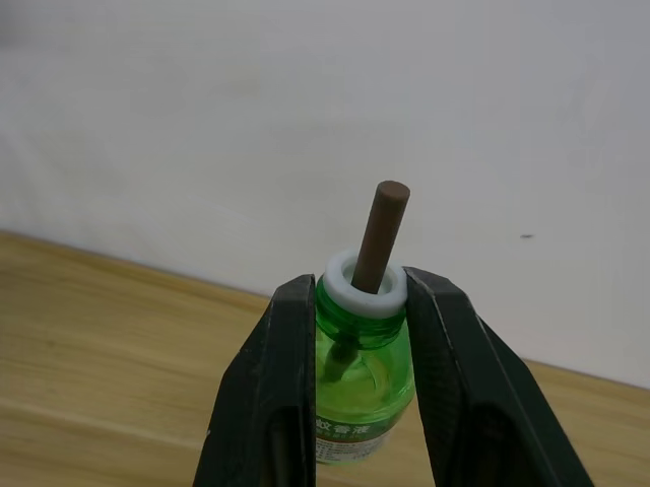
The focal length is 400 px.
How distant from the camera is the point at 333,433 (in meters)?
0.10

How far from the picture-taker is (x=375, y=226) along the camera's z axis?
0.08 m

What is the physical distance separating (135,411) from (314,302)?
16.8 cm

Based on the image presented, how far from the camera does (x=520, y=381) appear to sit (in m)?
0.06

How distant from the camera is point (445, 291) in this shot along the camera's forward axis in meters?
0.08

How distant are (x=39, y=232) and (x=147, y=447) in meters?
0.18

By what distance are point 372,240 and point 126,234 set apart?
0.24 metres

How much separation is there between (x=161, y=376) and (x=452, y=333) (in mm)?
193

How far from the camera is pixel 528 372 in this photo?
0.210ft

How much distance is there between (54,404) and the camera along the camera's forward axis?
19.6cm

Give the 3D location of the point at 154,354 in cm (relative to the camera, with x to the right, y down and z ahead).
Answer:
(-9.7, 6.5, 22.4)

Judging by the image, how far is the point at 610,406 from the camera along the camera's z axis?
0.26m

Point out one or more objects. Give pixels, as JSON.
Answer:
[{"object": "green liquid bottle", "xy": [362, 391]}]

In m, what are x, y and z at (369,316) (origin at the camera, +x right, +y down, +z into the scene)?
(0.010, 0.017, 0.089)

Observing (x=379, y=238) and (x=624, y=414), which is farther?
(x=624, y=414)

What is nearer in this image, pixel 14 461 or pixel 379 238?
pixel 379 238

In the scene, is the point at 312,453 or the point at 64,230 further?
the point at 64,230

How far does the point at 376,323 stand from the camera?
9.0cm
